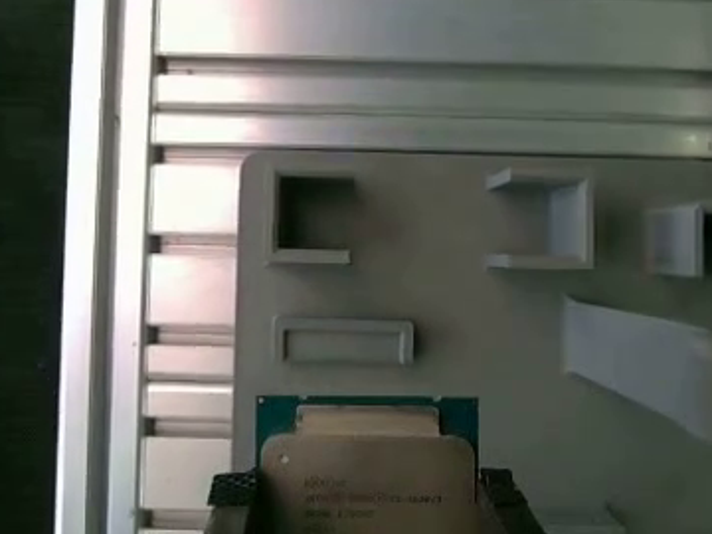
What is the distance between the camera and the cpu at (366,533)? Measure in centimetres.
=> around 16 cm
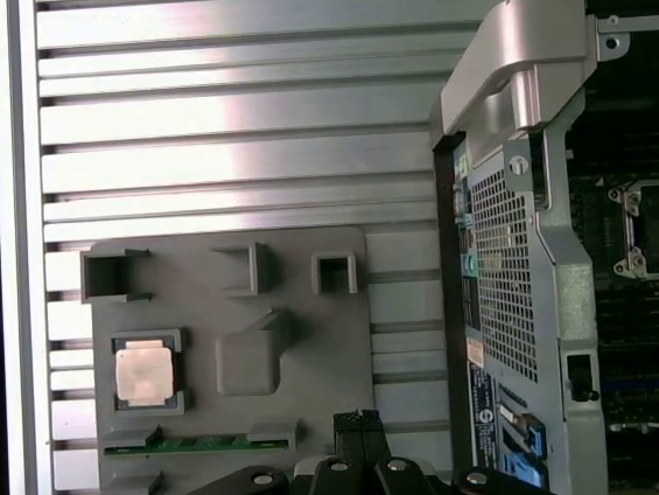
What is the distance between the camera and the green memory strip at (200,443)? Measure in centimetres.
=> around 35 cm
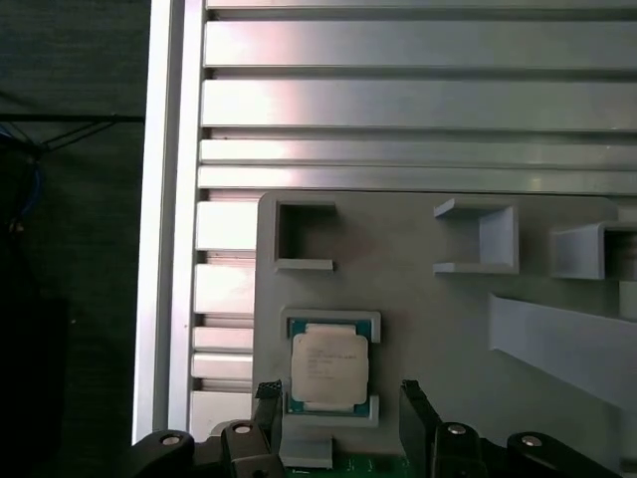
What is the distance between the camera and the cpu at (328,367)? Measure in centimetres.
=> around 22 cm
